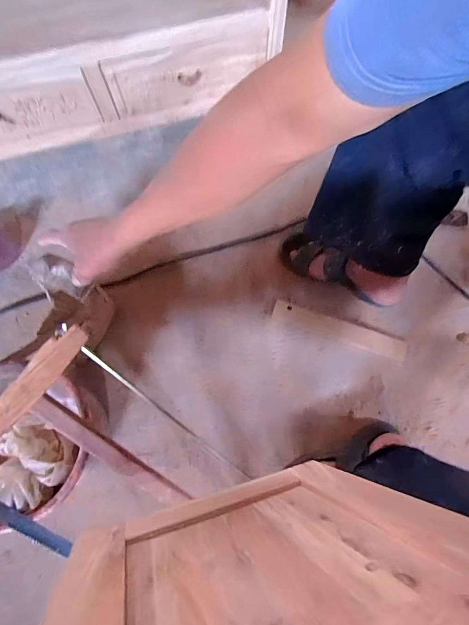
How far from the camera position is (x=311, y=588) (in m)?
0.239

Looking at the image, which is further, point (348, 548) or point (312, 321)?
point (312, 321)

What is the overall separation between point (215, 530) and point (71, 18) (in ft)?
2.968

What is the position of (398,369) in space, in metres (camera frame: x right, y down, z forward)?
(0.336, 0.117, 0.679)

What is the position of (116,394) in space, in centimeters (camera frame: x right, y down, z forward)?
(-23.5, 16.3, 65.8)

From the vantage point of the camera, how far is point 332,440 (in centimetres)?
61.9

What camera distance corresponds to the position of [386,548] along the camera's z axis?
0.263m

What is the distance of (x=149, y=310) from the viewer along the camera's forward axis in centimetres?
70.8

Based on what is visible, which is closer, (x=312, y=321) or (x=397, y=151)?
(x=397, y=151)

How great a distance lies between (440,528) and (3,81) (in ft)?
3.090

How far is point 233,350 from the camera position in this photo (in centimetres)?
70.2

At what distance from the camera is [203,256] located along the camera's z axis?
30.31 inches

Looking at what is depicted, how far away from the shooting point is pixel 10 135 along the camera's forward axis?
0.752 metres

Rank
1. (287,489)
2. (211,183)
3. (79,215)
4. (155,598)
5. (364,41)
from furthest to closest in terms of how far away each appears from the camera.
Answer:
1. (79,215)
2. (287,489)
3. (211,183)
4. (155,598)
5. (364,41)

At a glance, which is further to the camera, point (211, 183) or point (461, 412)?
point (461, 412)

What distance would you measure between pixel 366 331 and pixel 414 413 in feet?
0.599

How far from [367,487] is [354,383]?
0.324 m

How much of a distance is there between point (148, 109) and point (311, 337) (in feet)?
2.129

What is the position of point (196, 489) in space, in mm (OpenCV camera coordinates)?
(-68, 318, 597)

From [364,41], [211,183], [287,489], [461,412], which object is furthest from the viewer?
[461,412]

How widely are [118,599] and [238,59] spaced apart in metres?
0.926

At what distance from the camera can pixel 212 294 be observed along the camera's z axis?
740mm

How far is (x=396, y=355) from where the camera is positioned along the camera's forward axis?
68.8 cm
